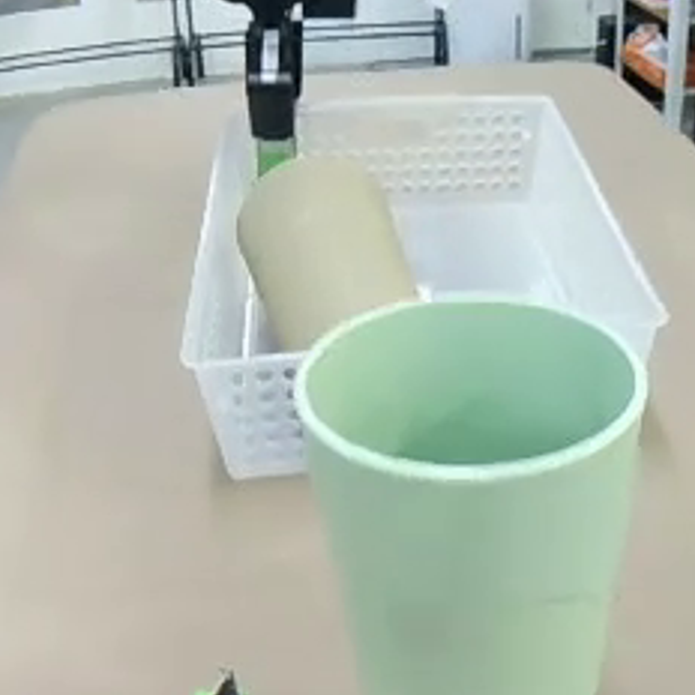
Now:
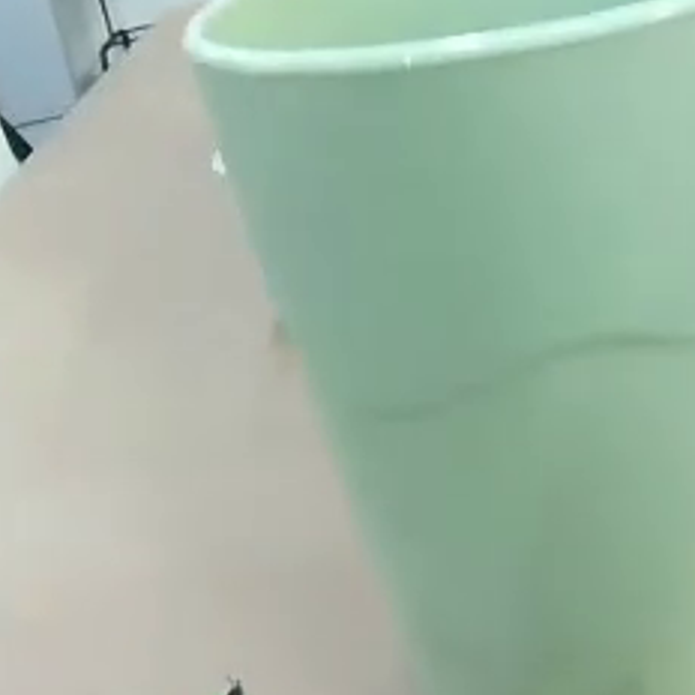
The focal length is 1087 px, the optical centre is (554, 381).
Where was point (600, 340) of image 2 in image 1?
[537, 603]
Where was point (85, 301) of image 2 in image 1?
[36, 436]
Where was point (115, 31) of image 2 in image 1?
out of view
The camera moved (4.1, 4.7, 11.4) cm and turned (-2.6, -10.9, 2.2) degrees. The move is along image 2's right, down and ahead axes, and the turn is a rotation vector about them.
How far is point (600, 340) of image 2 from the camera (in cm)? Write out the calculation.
In image 1: (537, 603)
Lens distortion: small
Without the rotation = (537, 603) rotated by (2.6, 10.9, -2.2) degrees = (753, 552)
Disparity in y = 552 − 340 = 212 px
Pixels from centre = 552 − 381 = 171 px
Depth = (focal length × move down − pixels from centre × move ahead) / disparity = (1087 × 4.7 − 171 × 11.4) / 212 = (5108.9 − 1949.4) / 212 = 3159.5 / 212 = 14.9 cm
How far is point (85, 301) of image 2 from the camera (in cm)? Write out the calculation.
In image 1: (36, 436)
Lens distortion: too large to triangulate
Depth by eye ≈ 43.8 cm
